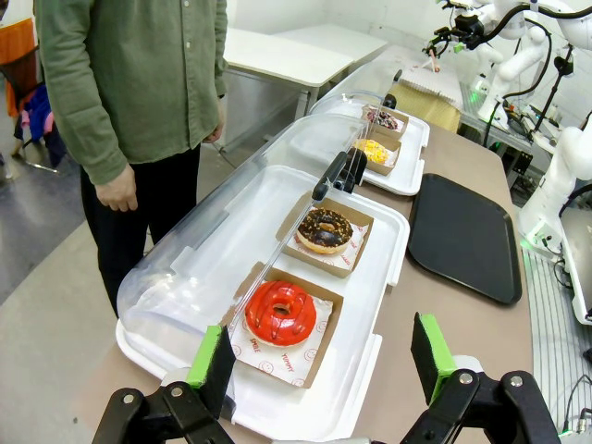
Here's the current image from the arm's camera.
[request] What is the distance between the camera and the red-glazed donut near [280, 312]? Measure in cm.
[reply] Approx. 42.5 cm.
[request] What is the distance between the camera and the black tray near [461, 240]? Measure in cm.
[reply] Approx. 63.7 cm.
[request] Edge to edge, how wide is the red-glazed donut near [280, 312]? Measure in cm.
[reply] Approx. 8.8 cm.
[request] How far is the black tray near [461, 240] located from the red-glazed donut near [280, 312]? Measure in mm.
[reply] Approx. 427 mm.
